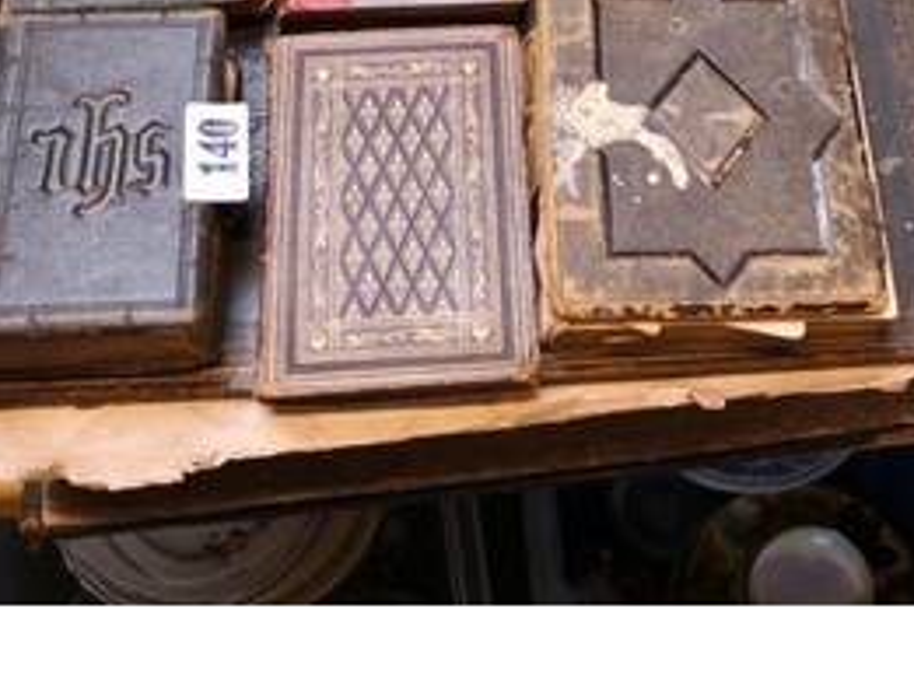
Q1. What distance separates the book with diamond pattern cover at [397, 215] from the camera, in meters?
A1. around 0.894 m

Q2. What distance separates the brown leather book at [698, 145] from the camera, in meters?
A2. around 0.908 m

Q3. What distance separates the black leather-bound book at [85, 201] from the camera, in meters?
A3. around 0.863 m

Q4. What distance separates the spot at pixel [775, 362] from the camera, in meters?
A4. around 0.907 m

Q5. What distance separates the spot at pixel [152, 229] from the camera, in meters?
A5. around 0.860 m

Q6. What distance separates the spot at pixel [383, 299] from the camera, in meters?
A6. around 0.876 m

